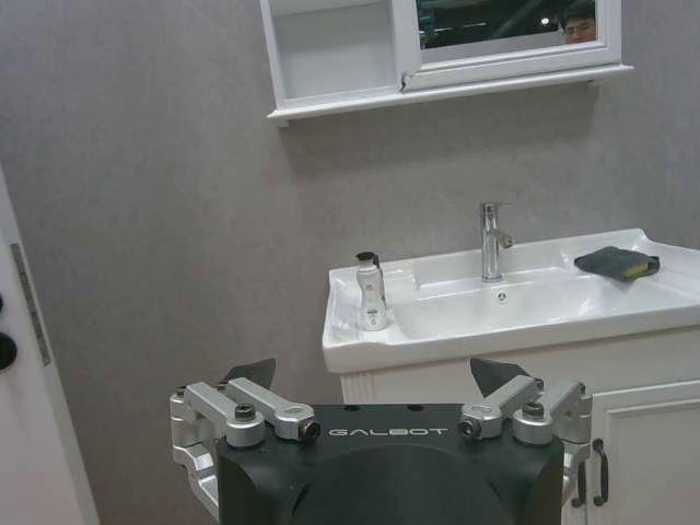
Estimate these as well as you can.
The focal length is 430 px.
How much distance separates the camera from the surface at (646, 90) (inches)?
40.9 inches.

From where the camera is, is the white pump bottle at (372, 293) the more distant one compared to the surface at (350, 106)?
No.

What's the distance to the surface at (388, 108) from the camera position (inches)?
40.4 inches.

Which is farther out, the surface at (497, 103) or the surface at (352, 394)?
The surface at (497, 103).

how far between the surface at (210, 62) and the white pump bottle at (372, 293)
I need it in inches.
26.5 inches.

Find the distance between the surface at (210, 62) and the camera. I need it in inches.
39.2 inches.

So how far away from us is the surface at (68, 65) in this picture (inches)?
38.8 inches.

